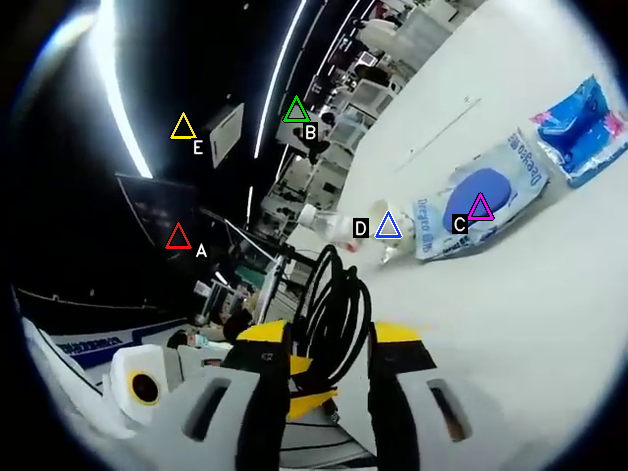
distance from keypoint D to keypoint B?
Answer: 5.55m.
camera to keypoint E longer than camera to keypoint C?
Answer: Yes.
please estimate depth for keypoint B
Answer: 4.75m.
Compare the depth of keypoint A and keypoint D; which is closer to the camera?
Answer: Keypoint D.
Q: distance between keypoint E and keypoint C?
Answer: 3.16m.
